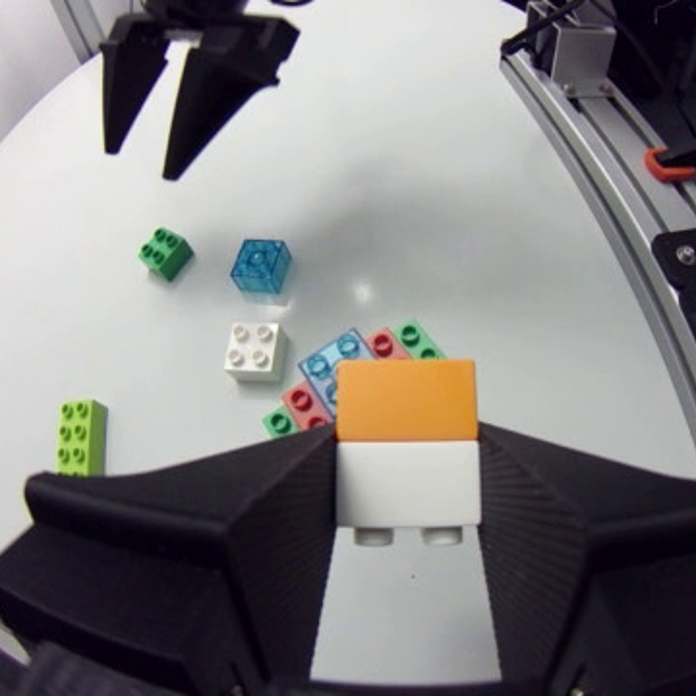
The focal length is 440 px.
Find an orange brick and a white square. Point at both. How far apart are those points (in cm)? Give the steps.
Orange brick: pixel (406, 397), depth ≈ 9.6 cm
White square: pixel (256, 339), depth ≈ 25.2 cm
Gap in the image plane ≈ 8.9 cm
Depth gap = 25.2 - 9.6 = 15.6 cm
Total distance = sqrt(gap in the image plane^2 + depth gap^2) = sqrt(8.9^2 + 15.6^2) = 18.0 cm
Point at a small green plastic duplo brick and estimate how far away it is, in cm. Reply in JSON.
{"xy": [84, 414], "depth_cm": 23.2}
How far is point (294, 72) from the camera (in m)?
0.433
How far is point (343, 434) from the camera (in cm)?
9.3
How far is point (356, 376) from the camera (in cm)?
9.7
